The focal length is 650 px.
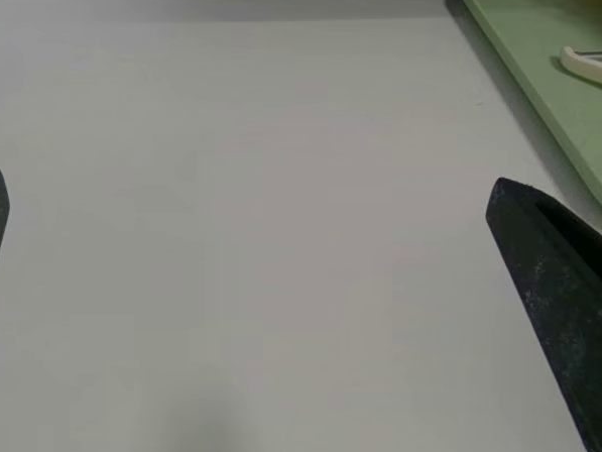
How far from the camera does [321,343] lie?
0.817 ft

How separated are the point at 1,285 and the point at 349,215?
0.508 feet

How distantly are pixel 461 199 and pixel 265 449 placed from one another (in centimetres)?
15.6

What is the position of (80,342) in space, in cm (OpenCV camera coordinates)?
(-8.4, 4.4, 23.8)

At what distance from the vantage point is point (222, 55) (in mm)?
398

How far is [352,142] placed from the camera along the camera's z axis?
0.341 m

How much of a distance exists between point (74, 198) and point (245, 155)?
8.7 cm

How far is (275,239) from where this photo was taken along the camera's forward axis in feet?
0.938

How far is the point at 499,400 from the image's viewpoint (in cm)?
23.9

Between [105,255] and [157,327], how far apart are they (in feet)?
0.149

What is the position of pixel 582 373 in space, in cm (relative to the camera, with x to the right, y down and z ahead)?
(4.0, 2.1, 10.2)

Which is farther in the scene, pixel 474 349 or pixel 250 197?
pixel 250 197

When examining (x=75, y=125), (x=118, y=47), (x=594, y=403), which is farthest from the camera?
(x=118, y=47)

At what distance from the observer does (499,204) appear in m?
0.125

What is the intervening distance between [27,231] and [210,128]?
0.112 m

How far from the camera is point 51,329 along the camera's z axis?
0.242m

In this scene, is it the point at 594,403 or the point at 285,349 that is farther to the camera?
the point at 285,349

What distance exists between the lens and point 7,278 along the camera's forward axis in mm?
257

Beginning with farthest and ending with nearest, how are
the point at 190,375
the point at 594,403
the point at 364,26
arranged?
the point at 364,26 > the point at 190,375 > the point at 594,403

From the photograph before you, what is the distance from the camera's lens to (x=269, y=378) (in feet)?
0.774

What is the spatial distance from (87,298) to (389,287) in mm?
122

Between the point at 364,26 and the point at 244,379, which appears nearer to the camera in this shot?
the point at 244,379

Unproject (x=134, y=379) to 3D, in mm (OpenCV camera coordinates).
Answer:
(-60, 55, 229)
